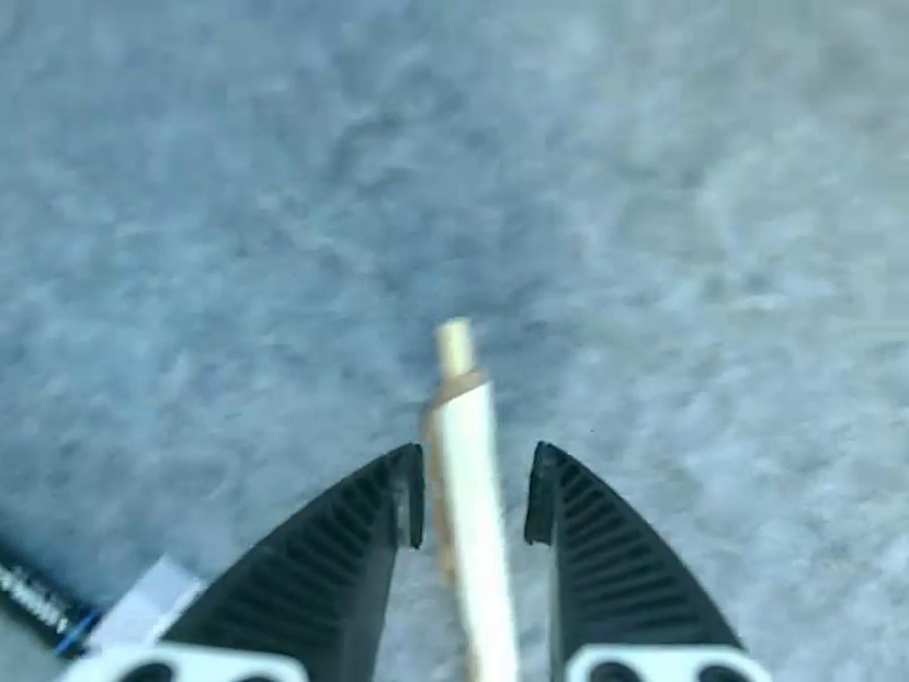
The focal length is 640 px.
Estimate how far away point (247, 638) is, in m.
0.08
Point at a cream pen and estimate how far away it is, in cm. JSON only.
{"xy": [463, 439], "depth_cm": 13.6}
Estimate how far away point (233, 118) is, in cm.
12.9
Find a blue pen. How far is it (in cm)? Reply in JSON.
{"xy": [37, 608], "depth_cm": 13.6}
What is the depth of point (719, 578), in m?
0.14
